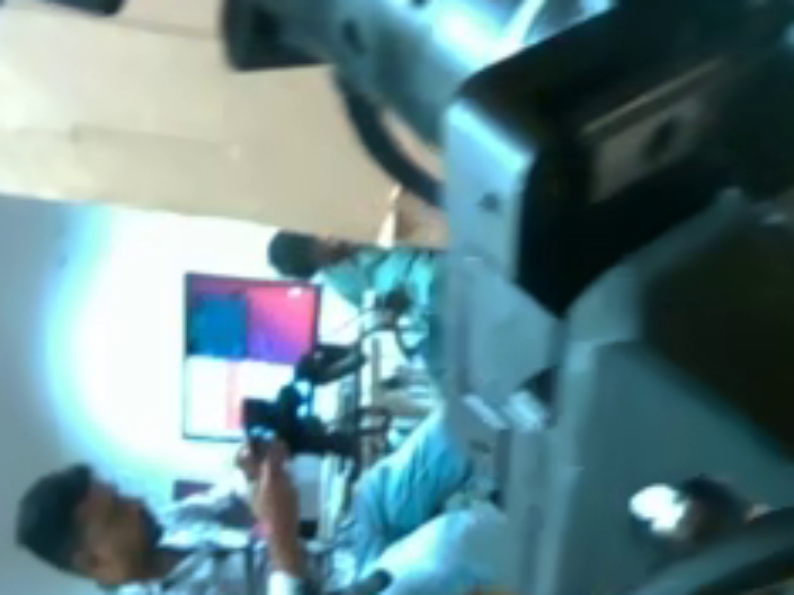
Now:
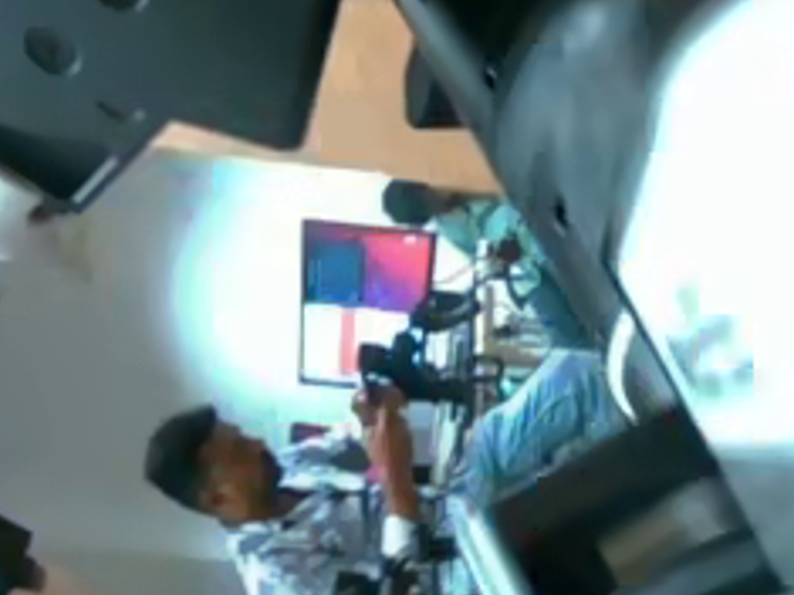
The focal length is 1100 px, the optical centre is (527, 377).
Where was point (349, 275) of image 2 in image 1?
[233, 329]
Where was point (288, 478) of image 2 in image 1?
[169, 537]
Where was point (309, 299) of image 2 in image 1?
[191, 353]
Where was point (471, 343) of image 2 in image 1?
[357, 395]
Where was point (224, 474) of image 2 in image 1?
[100, 535]
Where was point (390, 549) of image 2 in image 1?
out of view
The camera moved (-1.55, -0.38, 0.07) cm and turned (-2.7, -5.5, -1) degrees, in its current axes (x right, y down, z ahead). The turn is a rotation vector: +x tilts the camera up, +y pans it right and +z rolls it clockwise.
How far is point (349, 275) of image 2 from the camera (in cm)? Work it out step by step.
In image 1: (233, 329)
Lens distortion: small
Without the rotation = (233, 329) rotated by (2.7, 5.5, 1) degrees = (344, 274)
Shift in x = 344 - 349 = -5 px, too small to triangulate
Depth by eye: about 381.2 cm
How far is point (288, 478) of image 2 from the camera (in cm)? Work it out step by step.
In image 1: (169, 537)
Lens distortion: small
Without the rotation = (169, 537) rotated by (2.7, 5.5, 1) degrees = (282, 476)
Shift in x = 282 - 288 = -6 px, too small to triangulate
Depth by eye: about 244.4 cm
